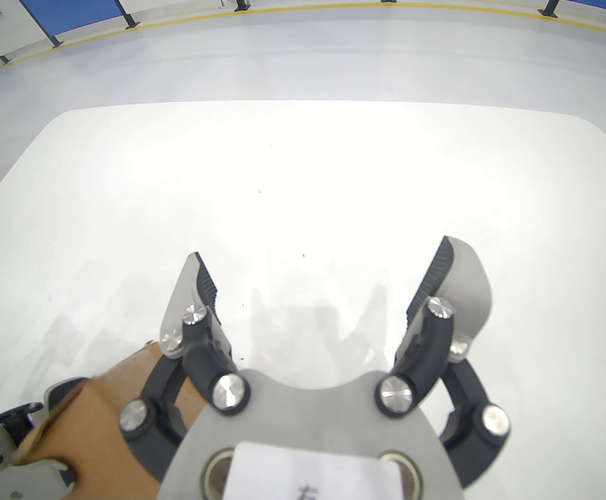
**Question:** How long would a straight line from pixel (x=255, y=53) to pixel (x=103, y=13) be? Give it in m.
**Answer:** 2.570 meters

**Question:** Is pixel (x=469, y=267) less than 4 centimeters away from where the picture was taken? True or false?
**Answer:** False

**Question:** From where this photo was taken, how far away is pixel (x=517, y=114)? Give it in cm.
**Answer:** 31.7 centimeters

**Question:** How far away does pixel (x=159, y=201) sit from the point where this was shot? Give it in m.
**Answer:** 0.293 meters

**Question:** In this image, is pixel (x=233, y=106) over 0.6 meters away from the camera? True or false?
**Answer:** False

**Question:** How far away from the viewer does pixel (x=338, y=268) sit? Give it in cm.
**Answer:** 23.3 centimeters

